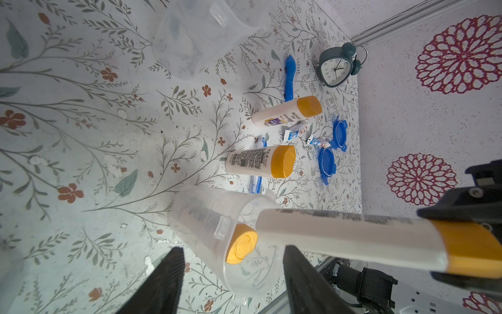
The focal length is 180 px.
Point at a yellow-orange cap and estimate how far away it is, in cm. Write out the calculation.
Location: (285, 153)
Endpoints: (283, 145), (283, 178)
Size in pixels = 178 - 145 = 33 px
Actual size: about 3.7 cm
Depth = focal length * actual size / size in pixels = 180 * 3.7 / 33 = 20.2 cm
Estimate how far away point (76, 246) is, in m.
0.18
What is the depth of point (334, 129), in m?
0.53
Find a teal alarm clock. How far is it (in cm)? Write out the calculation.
Location: (338, 66)
Endpoints: (332, 47), (350, 75)
Size in pixels = sqrt((350 - 332)^2 + (75 - 47)^2) = 33 px
Actual size: about 8.7 cm
Depth = focal length * actual size / size in pixels = 180 * 8.7 / 33 = 47.5 cm
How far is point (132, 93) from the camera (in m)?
0.21
